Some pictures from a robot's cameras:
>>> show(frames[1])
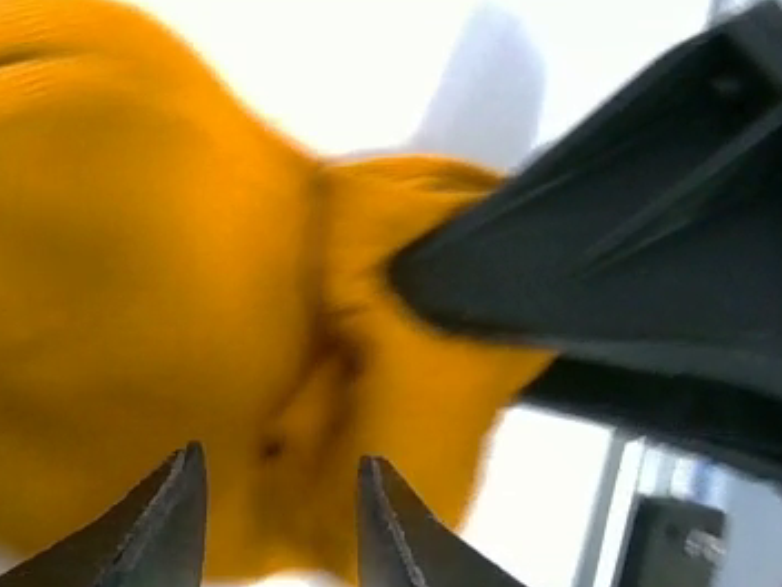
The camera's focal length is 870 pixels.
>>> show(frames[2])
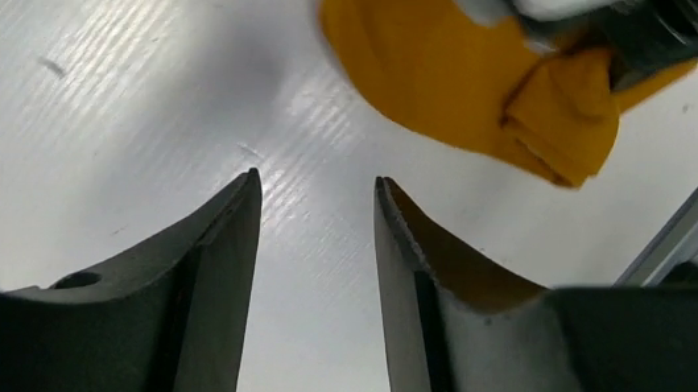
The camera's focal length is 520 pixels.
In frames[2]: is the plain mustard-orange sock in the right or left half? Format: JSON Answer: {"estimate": "right"}
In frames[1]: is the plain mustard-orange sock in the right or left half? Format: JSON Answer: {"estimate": "left"}
